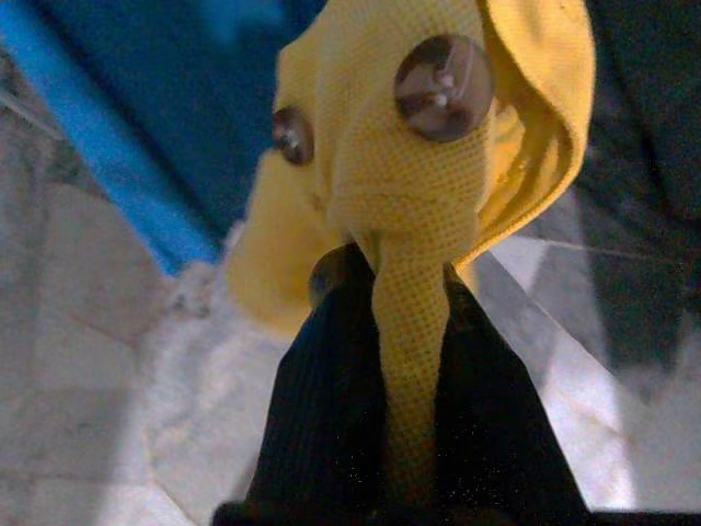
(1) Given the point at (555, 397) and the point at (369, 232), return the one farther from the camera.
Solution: The point at (555, 397), I'd say.
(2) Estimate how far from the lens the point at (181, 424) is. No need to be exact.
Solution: Around 65 centimeters.
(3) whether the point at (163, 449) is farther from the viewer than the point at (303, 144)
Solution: Yep.
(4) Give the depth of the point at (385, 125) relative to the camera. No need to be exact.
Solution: Depth: 6 centimeters.
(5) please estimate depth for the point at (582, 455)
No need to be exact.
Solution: 62 centimeters, roughly.
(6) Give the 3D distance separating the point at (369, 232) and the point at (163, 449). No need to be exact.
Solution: Around 70 centimeters.
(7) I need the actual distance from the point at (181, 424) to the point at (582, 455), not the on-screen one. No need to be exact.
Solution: About 57 centimeters, straight-line.
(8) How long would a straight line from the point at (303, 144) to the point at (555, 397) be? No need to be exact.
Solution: approx 67 centimeters
